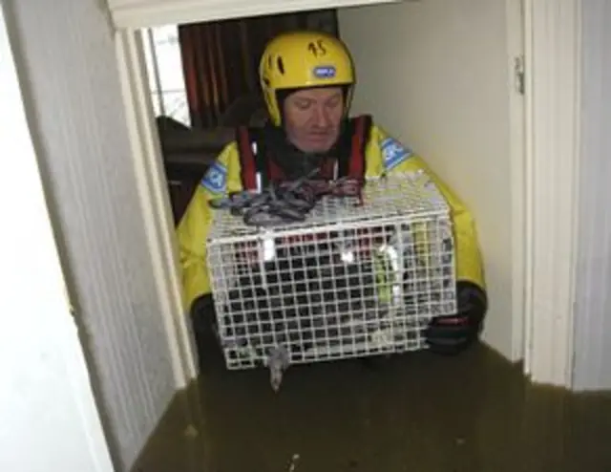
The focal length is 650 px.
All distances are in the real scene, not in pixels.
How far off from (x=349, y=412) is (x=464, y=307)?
405 millimetres

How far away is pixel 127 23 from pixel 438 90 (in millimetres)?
843

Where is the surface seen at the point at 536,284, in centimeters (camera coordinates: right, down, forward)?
(52, 11, 146)

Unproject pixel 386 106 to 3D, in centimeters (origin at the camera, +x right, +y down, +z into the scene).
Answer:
(27, -44, 218)

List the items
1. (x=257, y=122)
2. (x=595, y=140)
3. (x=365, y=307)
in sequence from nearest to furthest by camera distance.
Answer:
(x=595, y=140), (x=365, y=307), (x=257, y=122)

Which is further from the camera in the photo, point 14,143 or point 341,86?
point 341,86

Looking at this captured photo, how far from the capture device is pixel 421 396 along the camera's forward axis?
1561mm

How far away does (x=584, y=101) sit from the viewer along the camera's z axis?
4.24 ft

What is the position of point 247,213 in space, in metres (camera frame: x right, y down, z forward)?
(-0.14, -0.05, 1.58)

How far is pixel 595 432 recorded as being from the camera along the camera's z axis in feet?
4.50

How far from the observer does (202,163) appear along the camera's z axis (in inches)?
101

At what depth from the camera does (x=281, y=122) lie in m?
1.88

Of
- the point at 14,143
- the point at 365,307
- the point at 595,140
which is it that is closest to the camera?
the point at 14,143

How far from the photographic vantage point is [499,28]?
56.4 inches

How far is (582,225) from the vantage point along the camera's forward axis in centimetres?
137

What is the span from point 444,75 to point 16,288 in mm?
1345

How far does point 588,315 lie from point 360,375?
1.88 ft

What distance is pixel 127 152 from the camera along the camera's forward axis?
4.84 feet

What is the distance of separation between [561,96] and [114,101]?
0.95 metres

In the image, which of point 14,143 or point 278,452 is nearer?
point 14,143

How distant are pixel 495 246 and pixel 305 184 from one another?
515 mm

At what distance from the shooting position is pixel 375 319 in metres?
1.60

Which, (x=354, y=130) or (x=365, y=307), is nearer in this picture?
(x=365, y=307)
